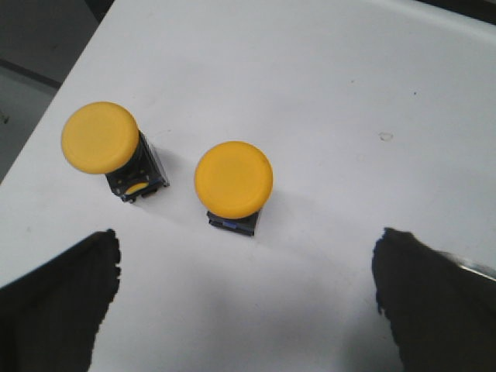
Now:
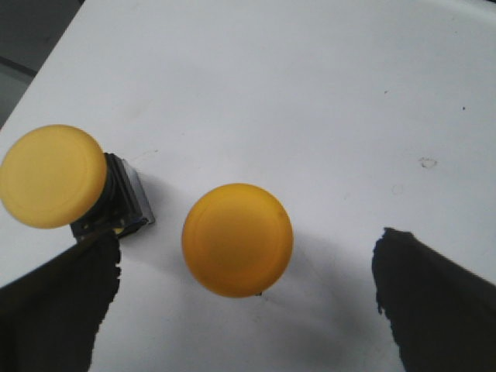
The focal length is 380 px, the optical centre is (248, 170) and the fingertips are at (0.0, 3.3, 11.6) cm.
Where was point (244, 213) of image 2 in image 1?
[238, 160]
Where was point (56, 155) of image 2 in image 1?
[103, 123]
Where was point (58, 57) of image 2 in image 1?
[89, 58]
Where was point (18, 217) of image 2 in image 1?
[75, 165]
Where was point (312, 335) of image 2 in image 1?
[295, 269]
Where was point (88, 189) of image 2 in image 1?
[126, 147]
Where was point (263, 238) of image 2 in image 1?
[251, 176]
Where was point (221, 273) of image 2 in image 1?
[222, 200]
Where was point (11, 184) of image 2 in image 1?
[70, 143]
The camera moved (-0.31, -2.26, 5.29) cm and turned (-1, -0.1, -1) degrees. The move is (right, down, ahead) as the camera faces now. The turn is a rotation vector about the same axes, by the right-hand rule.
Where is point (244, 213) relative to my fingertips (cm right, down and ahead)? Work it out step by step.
Same point in image 1: (238, 160)
Lens distortion: small
Corrected for the turn = (238, 160) rotated by (1, 0.1, 1) degrees = (239, 153)
Disparity in y = 153 - 213 = -60 px
Pixels from centre = 153 - 170 = -17 px
Depth = (focal length × move down - pixels from centre × move ahead) / disparity = (380 × (-2.26) - (-17) × 5.29) / (-60) = (-858.8 - (-89.93)) / (-60) = -768.87 / (-60) = 12.8 cm
Right of the camera = (x - centre x) × depth / focal length = (244 - 248) × 12.8 / 380 = -0.1 cm
Down from the camera = (y - centre y) × depth / focal length = (213 - 170) × 12.8 / 380 = 1.4 cm
From the fingertips = (right, down, depth) - fingertips = (-0.1, 1.4, 12.8) - (0.0, 3.3, 11.6) = (-0.1, -1.9, 1.2) cm
Would closing now pinch that exact spot? no
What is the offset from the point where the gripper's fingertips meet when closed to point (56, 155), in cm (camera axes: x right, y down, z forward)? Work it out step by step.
Same point in image 1: (103, 123)
Lens distortion: small
Corrected for the turn = (103, 123) rotated by (1, 0.1, 1) degrees = (104, 114)
Disparity in x = 104 - 56 = 48 px
Pixels from centre = 104 - 248 = -144 px
Depth = (focal length × move right - pixels from centre × move ahead) / disparity = (380 × (-0.31) - (-144) × 5.29) / 48 = (-117.8 - (-761.76)) / 48 = 643.96 / 48 = 13.4 cm
Right of the camera = (x - centre x) × depth / focal length = (56 - 248) × 13.4 / 380 = -6.8 cm
Down from the camera = (y - centre y) × depth / focal length = (155 - 170) × 13.4 / 380 = -0.5 cm
From the fingertips = (right, down, depth) - fingertips = (-6.8, -0.5, 13.4) - (0.0, 3.3, 11.6) = (-6.8, -3.8, 1.8) cm
Would closing now pinch that exact spot? no
